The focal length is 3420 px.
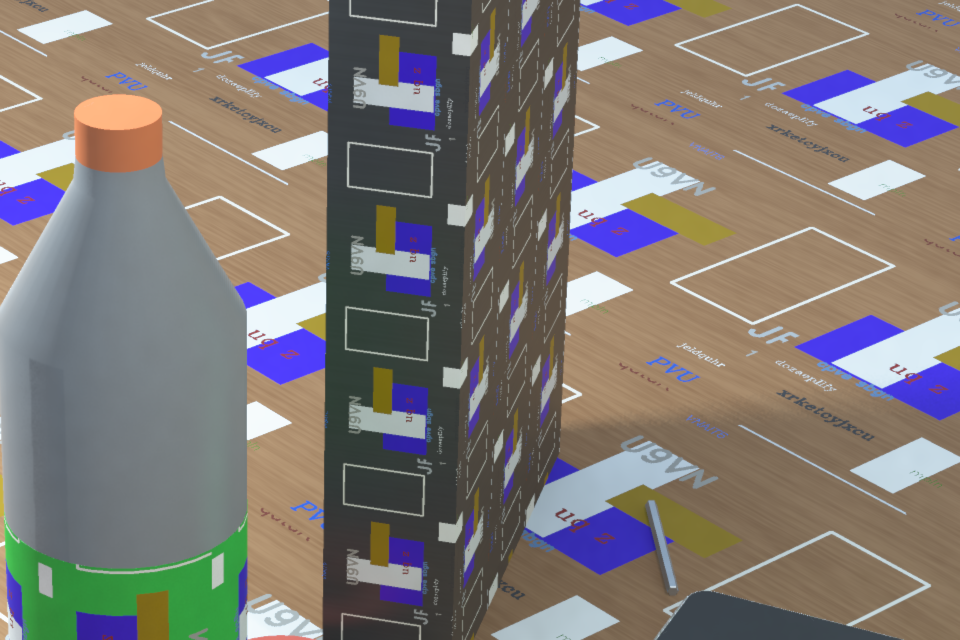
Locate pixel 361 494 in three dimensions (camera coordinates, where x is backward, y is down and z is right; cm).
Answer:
(-138.9, 7.1, -4.8)

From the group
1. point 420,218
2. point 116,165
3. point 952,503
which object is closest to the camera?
point 116,165

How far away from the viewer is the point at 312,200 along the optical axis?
1.839 metres

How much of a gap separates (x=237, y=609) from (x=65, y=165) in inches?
26.20

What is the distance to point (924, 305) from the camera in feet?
5.739

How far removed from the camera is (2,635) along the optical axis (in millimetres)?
1449

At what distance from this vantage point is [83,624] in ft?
3.993

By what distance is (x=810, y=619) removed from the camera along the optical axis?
1464 millimetres

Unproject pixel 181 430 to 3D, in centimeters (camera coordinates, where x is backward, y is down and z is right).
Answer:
(-118.7, 3.8, -10.4)

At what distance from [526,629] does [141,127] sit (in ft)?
1.268

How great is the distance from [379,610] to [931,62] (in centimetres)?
74.7

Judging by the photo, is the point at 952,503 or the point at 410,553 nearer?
the point at 410,553

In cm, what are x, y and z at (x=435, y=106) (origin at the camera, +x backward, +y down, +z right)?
(-130.3, -8.1, -1.7)

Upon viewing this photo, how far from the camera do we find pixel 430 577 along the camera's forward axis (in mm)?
1398

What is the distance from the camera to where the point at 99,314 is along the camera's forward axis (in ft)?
3.837

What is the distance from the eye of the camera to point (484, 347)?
1.393 metres

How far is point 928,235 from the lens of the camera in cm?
182.3

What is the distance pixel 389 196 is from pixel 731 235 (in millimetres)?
519

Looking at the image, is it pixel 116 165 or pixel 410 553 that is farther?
pixel 410 553

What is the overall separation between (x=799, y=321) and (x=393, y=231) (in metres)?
0.445

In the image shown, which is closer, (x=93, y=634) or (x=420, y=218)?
(x=93, y=634)

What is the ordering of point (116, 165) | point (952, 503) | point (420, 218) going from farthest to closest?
point (952, 503)
point (420, 218)
point (116, 165)

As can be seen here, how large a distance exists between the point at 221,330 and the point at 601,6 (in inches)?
37.12
